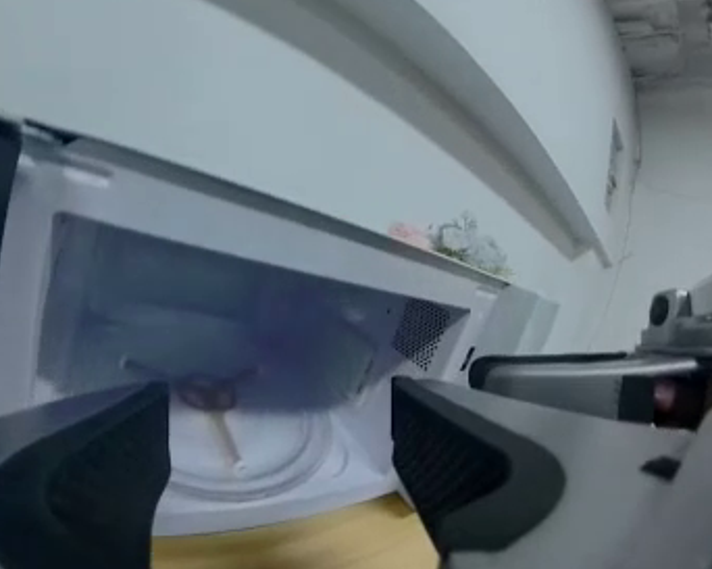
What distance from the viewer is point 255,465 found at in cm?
24.1

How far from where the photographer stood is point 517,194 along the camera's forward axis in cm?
122.5

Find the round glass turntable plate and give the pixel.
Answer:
(240, 459)

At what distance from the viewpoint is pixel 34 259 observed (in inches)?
3.08

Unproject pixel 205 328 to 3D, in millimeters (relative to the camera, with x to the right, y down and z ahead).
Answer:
(-200, 65, 394)

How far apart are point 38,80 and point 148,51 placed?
200 millimetres

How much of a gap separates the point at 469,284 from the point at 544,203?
1.460 meters

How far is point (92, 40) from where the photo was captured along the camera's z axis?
0.984ft

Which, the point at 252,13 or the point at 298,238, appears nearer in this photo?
the point at 298,238

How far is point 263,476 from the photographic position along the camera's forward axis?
0.767 ft

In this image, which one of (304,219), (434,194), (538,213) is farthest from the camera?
(538,213)

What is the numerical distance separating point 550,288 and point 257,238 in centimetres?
199.3

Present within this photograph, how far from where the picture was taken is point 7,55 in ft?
0.711

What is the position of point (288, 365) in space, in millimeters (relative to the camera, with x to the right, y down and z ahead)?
(-87, 111, 415)

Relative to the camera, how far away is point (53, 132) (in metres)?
0.066

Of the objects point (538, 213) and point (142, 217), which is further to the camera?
point (538, 213)

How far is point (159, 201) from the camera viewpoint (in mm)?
100

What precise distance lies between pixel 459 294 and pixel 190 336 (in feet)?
1.034
